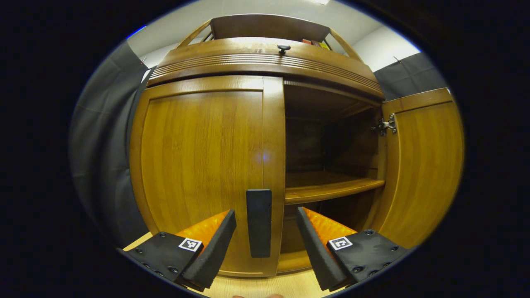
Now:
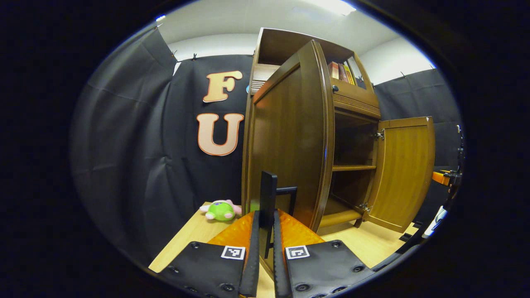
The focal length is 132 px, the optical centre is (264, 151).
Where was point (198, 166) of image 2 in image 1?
hidden
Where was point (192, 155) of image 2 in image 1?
hidden
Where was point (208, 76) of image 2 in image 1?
hidden
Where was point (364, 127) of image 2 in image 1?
[362, 115]
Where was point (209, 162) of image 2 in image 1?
hidden
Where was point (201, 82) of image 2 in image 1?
hidden
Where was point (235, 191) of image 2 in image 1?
hidden
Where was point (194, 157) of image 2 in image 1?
hidden
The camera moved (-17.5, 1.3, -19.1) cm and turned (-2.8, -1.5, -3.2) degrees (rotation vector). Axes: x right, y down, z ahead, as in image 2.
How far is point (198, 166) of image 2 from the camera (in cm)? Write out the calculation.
In image 1: hidden, so can't triangulate
Depth ≈ 79.6 cm
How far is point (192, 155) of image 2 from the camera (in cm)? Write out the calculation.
In image 1: hidden, so can't triangulate
Depth ≈ 78.7 cm
